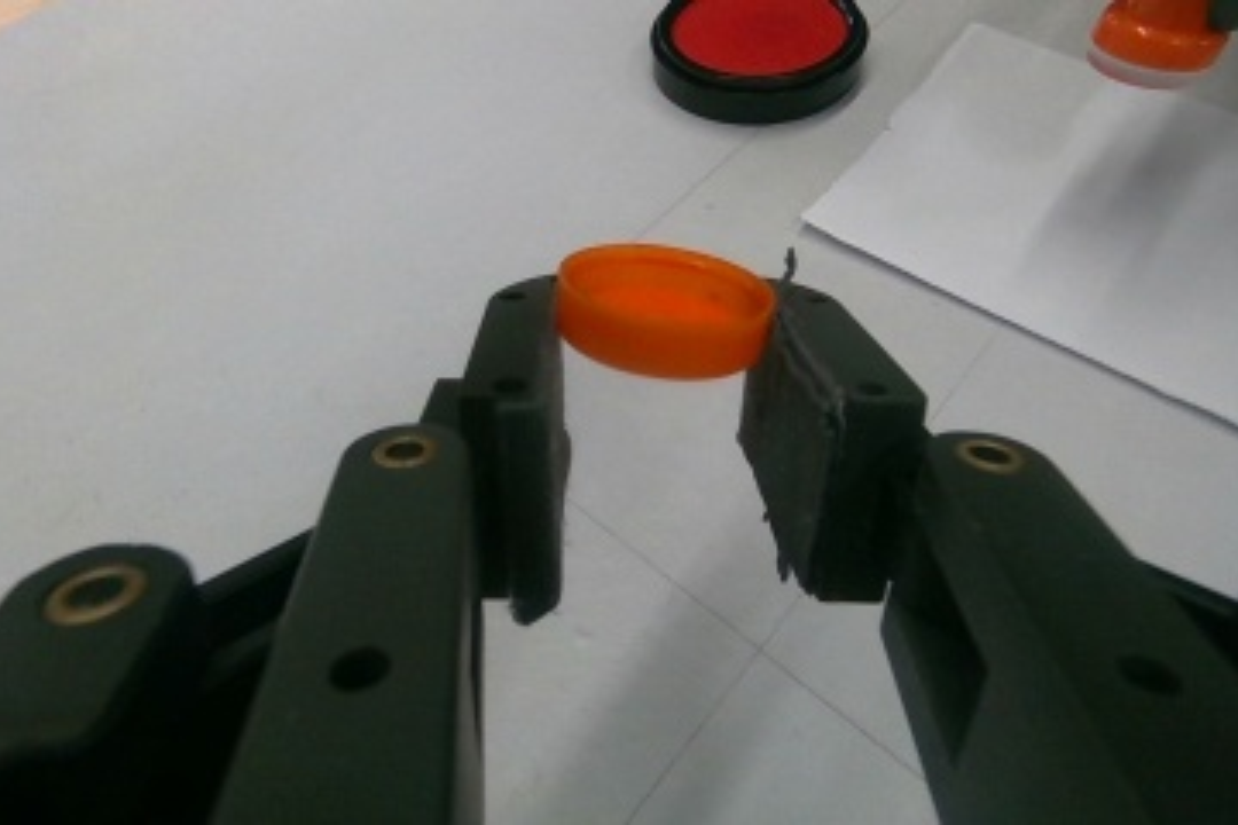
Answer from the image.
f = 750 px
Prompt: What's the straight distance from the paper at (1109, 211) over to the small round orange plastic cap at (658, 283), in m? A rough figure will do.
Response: 0.16

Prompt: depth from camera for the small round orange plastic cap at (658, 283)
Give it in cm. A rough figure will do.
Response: 11

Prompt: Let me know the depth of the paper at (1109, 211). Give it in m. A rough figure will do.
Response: 0.20

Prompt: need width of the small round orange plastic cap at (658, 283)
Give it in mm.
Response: 29

